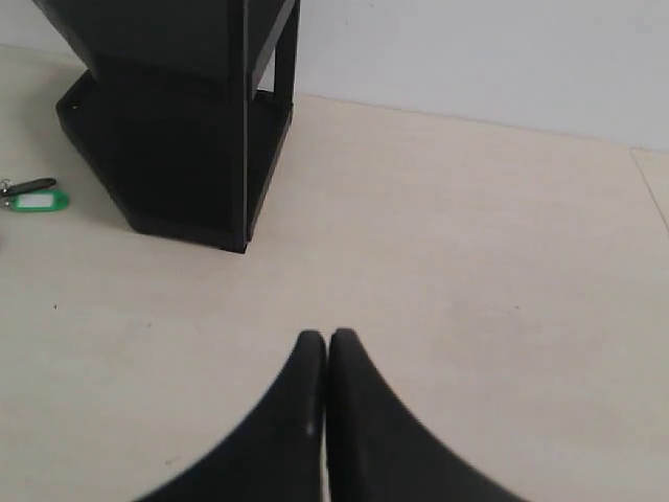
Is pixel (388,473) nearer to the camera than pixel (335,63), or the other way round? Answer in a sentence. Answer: Comparing how far pixel (335,63) and pixel (388,473) are from the camera, the nearer is pixel (388,473).
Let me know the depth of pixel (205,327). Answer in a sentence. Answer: Looking through the camera, pixel (205,327) is about 0.417 m away.
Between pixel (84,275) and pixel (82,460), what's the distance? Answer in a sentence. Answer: Going straight from pixel (84,275) to pixel (82,460) covers 0.155 m.
